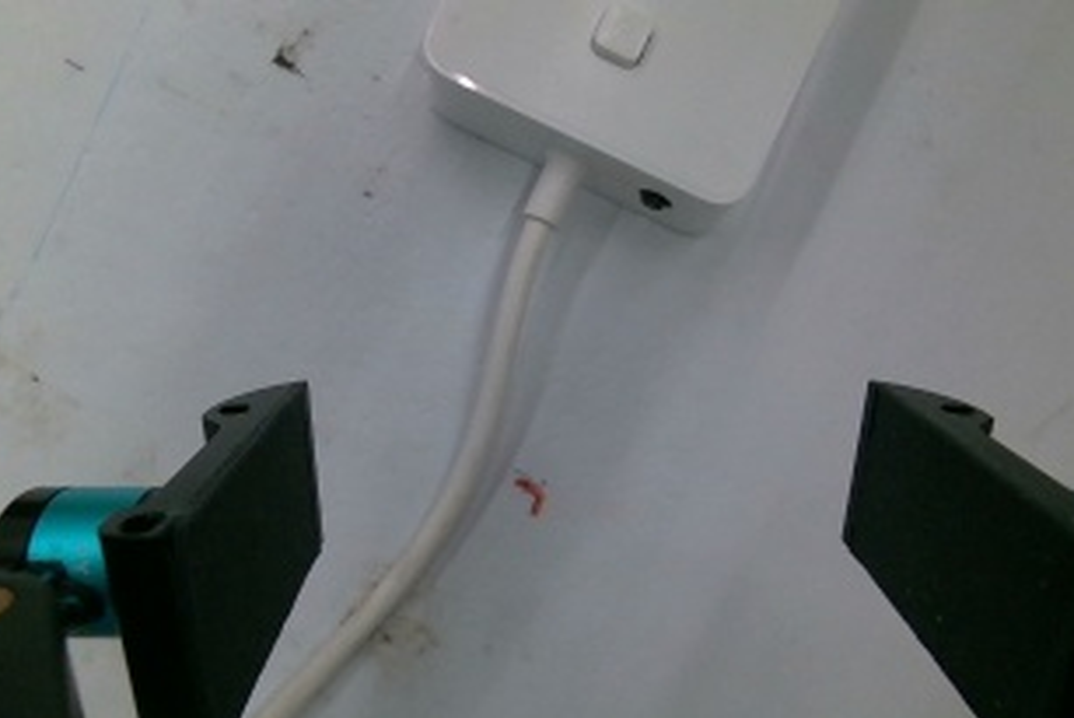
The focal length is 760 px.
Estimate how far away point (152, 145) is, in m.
0.21
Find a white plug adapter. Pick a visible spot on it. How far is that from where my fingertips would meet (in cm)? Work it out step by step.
Where the fingertips would meet: at (586, 433), depth: about 11.2 cm
White plug adapter: at (648, 85), depth: about 17.8 cm
Ahead = object depth - fingertip depth = 17.8 - 11.2 = 6.6 cm
Right of the fingertips: about 2.1 cm
Down from the fingertips: about -8.1 cm
Straight-line distance = sqrt(ahead^2 + right^2 + down^2) = sqrt(6.6^2 + 2.1^2 + (-8.1)^2) = 10.7 cm
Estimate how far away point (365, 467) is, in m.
0.21
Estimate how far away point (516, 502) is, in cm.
20.9
